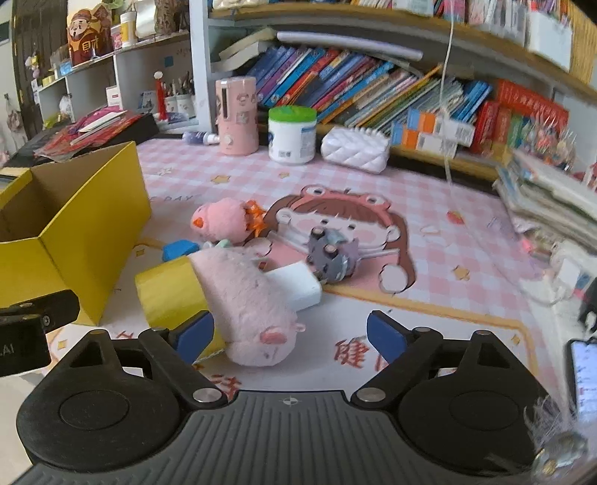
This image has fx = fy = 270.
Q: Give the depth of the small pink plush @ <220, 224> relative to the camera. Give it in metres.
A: The small pink plush @ <220, 224> sits about 0.312m away.
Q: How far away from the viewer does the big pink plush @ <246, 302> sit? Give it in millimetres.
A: Estimated at 188mm.
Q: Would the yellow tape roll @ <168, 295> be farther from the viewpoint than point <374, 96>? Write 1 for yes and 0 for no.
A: 0
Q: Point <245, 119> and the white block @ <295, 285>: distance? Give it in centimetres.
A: Close to 40.6cm.
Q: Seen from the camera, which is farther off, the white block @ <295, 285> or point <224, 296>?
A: The white block @ <295, 285>, it's more distant.
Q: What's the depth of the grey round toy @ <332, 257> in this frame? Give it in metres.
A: 0.269m or so.
